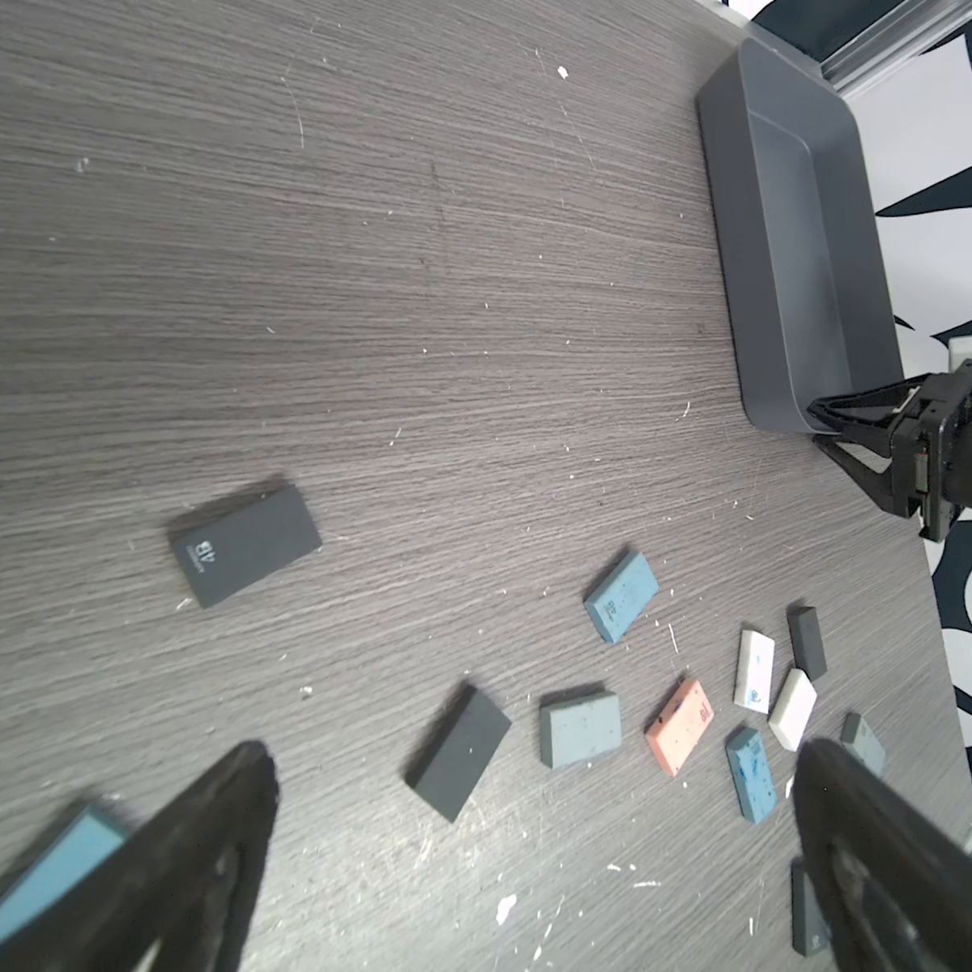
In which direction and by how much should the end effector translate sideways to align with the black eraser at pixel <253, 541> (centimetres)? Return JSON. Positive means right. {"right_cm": -9.9}
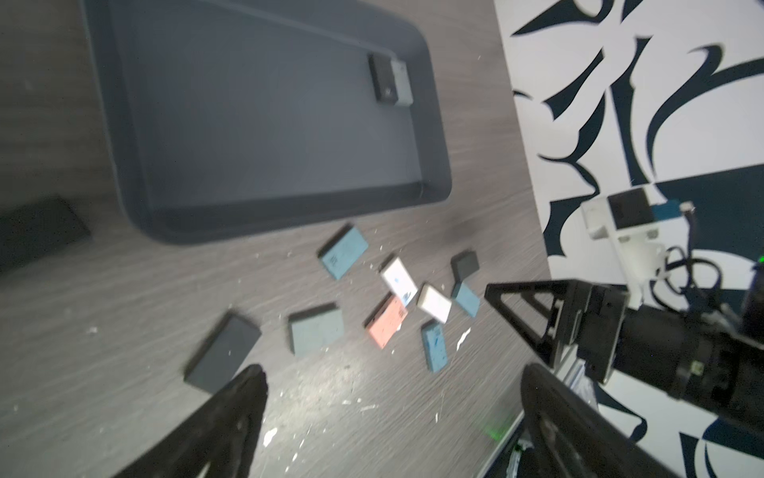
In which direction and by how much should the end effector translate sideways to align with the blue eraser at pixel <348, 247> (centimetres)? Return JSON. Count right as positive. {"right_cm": -3.8}
